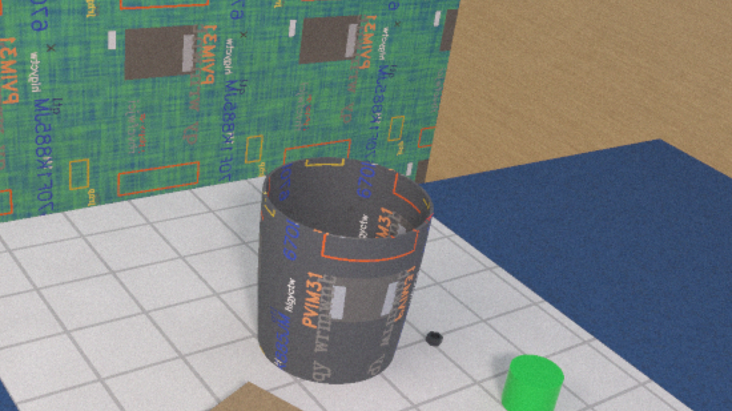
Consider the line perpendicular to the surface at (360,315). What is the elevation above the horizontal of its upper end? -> 4 degrees
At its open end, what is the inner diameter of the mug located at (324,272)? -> 9.6 cm
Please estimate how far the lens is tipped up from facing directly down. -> 62 degrees
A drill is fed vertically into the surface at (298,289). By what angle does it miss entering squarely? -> 87 degrees
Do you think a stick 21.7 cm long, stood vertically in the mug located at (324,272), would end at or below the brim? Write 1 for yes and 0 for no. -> 0
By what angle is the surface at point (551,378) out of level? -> 0 degrees
